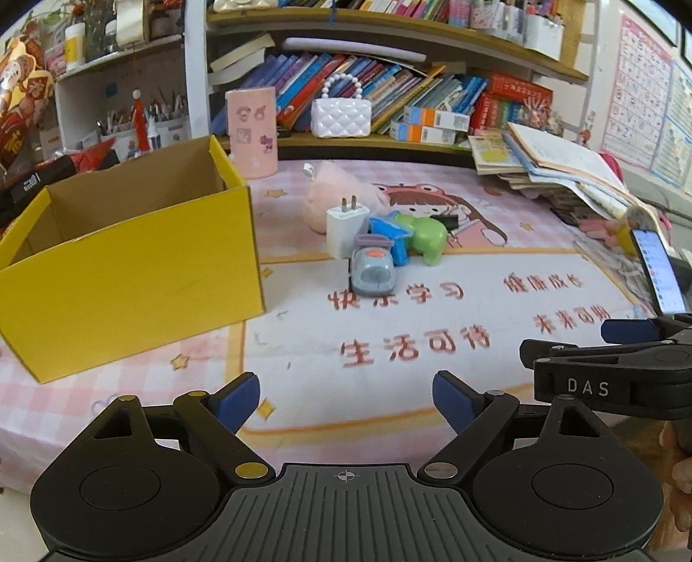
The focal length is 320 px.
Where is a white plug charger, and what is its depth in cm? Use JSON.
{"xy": [346, 229], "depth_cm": 32.5}
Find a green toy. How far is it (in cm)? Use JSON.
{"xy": [426, 235], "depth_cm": 33.1}
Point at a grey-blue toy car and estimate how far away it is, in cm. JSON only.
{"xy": [372, 270], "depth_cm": 28.1}
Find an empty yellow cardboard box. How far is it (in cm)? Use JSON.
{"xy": [129, 276], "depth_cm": 18.6}
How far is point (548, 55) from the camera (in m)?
0.48
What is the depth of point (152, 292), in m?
0.20
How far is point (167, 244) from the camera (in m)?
0.19
